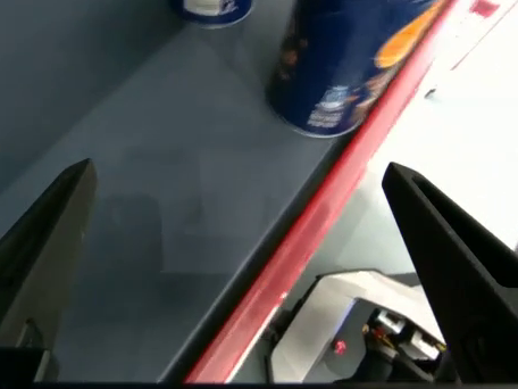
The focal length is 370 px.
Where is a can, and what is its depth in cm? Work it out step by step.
Position in the image: (210, 2)
Edge pixels: (169, 3), (252, 3)
Size in pixels = 252 - 169 = 83 px
Real size: about 5.8 cm
Depth = focal length * real size / size in pixels = 370 * 5.8 / 83 = 25.9 cm
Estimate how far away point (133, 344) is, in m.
0.185
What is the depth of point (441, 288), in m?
0.095
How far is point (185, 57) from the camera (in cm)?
25.9
